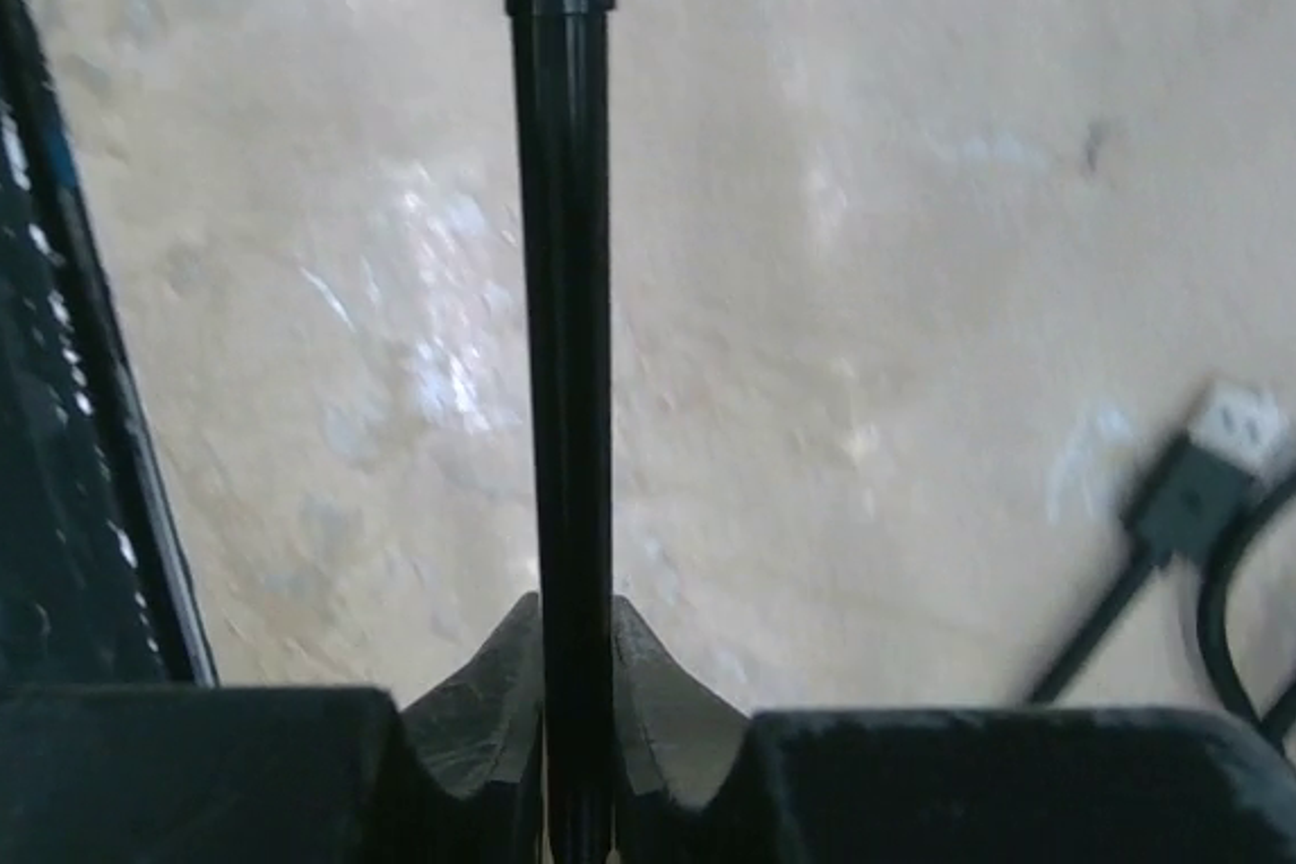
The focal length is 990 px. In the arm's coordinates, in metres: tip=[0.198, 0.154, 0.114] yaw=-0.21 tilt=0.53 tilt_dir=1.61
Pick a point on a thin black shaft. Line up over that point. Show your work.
Thin black shaft: at (568, 417)
Spot straight below the gripper: (635, 382)
Error right in the image ≈ 0.006 m (measured parallel to the ground, though from here the point appears left of the landing spot)
Error up in the image ≈ 0.039 m (measured parallel to the ground, though from here the point appears below the landing spot)
Image right, in the arm's axes = (cos(yaw), sin(yaw)) = (cos(-0.21), sin(-0.21)) = (0.978, -0.208)
Image up, in the arm's axes = (-sin(yaw), cos(yaw)) = (0.208, 0.978)
Move = error right × image right + error up × image up = 0.006 × (0.978, -0.208) + 0.039 × (0.208, 0.978) = (0.014, 0.037) m
New position = tip + move = (0.198, 0.154) + (0.014, 0.037) = (0.212, 0.191) m
Distance to move = √(0.014² + 0.037²) = 0.040 m
Lined up before moving (within 0.02 m)? 0.040 ≥ 0.02, so no
